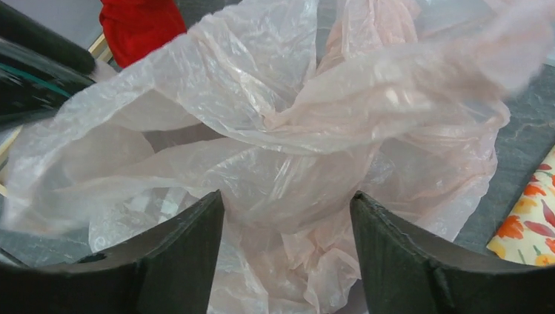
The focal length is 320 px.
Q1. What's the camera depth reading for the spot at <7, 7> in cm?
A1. 15.6

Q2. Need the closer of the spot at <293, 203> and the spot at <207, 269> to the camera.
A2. spot at <207, 269>

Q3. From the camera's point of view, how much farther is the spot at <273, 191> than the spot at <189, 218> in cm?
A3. 3.6

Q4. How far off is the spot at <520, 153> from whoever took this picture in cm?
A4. 49.4

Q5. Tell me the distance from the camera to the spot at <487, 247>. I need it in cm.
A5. 44.4

